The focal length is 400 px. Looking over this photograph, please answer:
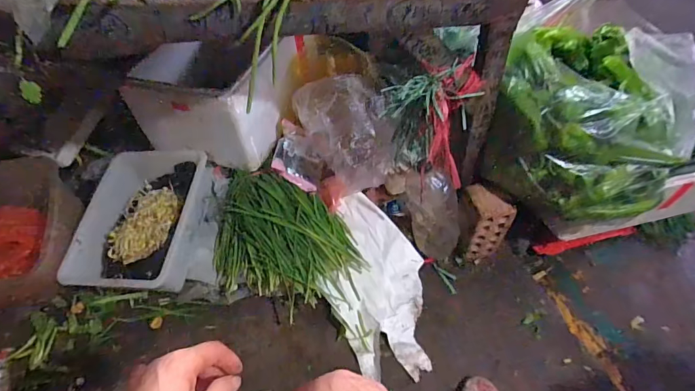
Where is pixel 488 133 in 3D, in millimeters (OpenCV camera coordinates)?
(271, -121, 779)

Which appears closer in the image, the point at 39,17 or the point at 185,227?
the point at 39,17

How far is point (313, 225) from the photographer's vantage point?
840mm

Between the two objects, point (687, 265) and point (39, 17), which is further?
point (687, 265)

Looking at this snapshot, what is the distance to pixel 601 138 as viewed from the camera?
0.640 meters

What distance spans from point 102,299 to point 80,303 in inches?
1.60

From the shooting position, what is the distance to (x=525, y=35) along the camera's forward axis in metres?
0.734

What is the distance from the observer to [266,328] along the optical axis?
2.631 feet

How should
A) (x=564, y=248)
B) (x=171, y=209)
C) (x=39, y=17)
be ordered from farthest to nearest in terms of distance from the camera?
(x=564, y=248), (x=171, y=209), (x=39, y=17)

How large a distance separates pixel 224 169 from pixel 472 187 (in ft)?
1.873

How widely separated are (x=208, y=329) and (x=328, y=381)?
563 millimetres

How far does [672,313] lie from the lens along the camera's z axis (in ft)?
3.676

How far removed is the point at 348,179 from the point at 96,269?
1.848 ft

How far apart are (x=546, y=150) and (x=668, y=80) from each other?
21.2 cm

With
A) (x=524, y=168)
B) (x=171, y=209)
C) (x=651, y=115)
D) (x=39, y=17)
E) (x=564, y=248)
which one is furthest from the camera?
(x=564, y=248)

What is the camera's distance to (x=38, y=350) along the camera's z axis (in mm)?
755

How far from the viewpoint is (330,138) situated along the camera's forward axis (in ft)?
2.711

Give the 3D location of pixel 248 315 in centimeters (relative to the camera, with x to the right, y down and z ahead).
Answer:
(-20.7, 24.7, 81.6)

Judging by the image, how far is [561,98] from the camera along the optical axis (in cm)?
68.3

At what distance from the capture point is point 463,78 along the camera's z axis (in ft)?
2.170

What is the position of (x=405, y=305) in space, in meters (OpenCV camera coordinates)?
(0.121, 0.235, 0.869)

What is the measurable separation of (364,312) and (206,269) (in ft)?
1.147

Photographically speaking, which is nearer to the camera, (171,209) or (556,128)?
(556,128)
